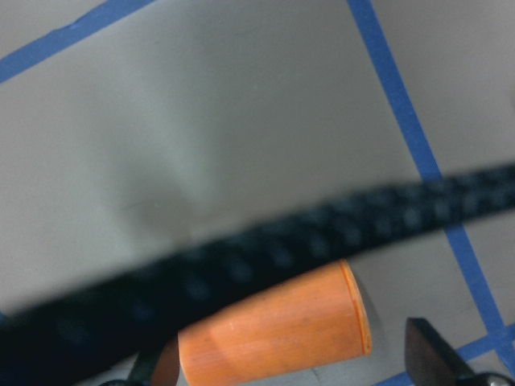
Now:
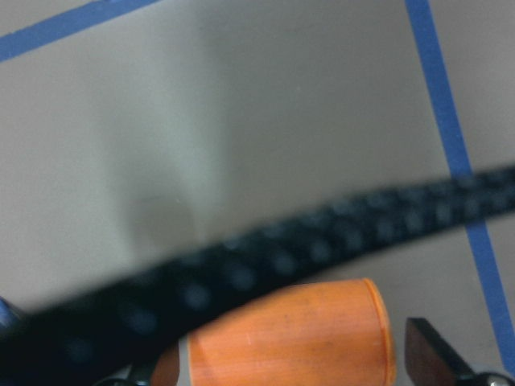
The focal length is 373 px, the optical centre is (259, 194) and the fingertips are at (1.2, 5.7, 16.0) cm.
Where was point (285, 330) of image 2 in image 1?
[265, 312]
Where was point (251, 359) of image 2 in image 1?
[235, 342]
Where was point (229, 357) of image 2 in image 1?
[215, 343]
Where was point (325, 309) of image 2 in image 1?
[299, 288]
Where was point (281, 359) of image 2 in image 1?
[263, 339]
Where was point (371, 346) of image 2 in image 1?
[345, 318]
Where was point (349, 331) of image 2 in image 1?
[323, 306]
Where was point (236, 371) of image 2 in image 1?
[223, 355]
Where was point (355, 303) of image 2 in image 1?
[327, 279]
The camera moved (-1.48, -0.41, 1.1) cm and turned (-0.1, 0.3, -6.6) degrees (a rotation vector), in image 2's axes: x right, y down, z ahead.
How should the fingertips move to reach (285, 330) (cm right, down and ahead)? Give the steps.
Match in image 1: (265, 312)
Lens distortion: small
Without the rotation = (265, 312) rotated by (0.1, -0.3, 6.6) degrees = (249, 311)
Disparity in x = 249 - 285 = -36 px
Pixels from centre = 249 - 259 = -10 px
Depth = (focal length * move right - pixels from centre * move ahead) / disparity = (373 * (-1.48) - (-10) * 1.1) / (-36) = (-552.04 - (-11)) / (-36) = -541.04 / (-36) = 15.0 cm
Right of the camera = (x - centre x) * depth / focal length = (285 - 259) * 15.0 / 373 = 1.0 cm
Down from the camera = (y - centre y) * depth / focal length = (330 - 194) * 15.0 / 373 = 5.5 cm
From the fingertips = (right, down, depth) - fingertips = (1.0, 5.5, 15.0) - (1.2, 5.7, 16.0) = (-0.2, -0.2, -1.0) cm
Between the fingers? yes
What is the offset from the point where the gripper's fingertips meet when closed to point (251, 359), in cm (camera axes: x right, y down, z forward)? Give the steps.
Match in image 1: (235, 342)
Lens distortion: small
Without the rotation = (235, 342) rotated by (0.1, -0.3, 6.6) degrees = (216, 337)
Disparity in x = 216 - 251 = -35 px
Pixels from centre = 216 - 259 = -43 px
Depth = (focal length * move right - pixels from centre * move ahead) / disparity = (373 * (-1.48) - (-43) * 1.1) / (-35) = (-552.04 - (-47.3)) / (-35) = -504.74 / (-35) = 14.4 cm
Right of the camera = (x - centre x) * depth / focal length = (251 - 259) * 14.4 / 373 = -0.3 cm
Down from the camera = (y - centre y) * depth / focal length = (359 - 194) * 14.4 / 373 = 6.4 cm
From the fingertips = (right, down, depth) - fingertips = (-0.3, 6.4, 14.4) - (1.2, 5.7, 16.0) = (-1.5, 0.7, -1.6) cm
Between the fingers? yes
